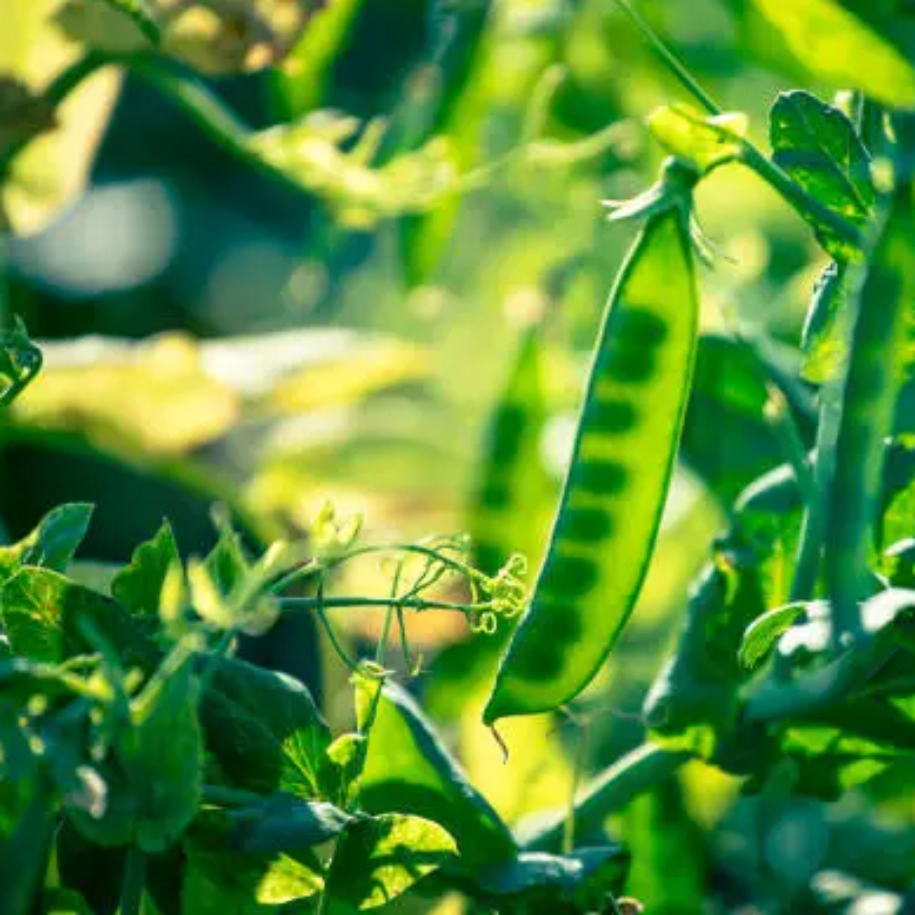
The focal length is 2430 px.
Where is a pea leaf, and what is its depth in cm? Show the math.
Pixel: (422, 775)
Edge pixels: (356, 678), (495, 859)
Size in pixels = √((495 - 356)² + (859 - 678)²) = 228 px
Actual size ≈ 3.5 cm
Depth = focal length × actual size / size in pixels = 2430 × 3.5 / 228 = 37.3 cm
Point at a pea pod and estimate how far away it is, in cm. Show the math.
Pixel: (610, 478)
Edge pixels: (544, 709), (680, 210)
Size in pixels = √((680 - 544)² + (709 - 210)²) = 517 px
Actual size ≈ 7.6 cm
Depth = focal length × actual size / size in pixels = 2430 × 7.6 / 517 = 35.7 cm
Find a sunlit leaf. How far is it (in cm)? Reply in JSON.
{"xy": [833, 38], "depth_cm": 32.1}
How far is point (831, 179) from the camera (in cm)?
35.2
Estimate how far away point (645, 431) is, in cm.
35.8
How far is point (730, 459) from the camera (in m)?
0.484
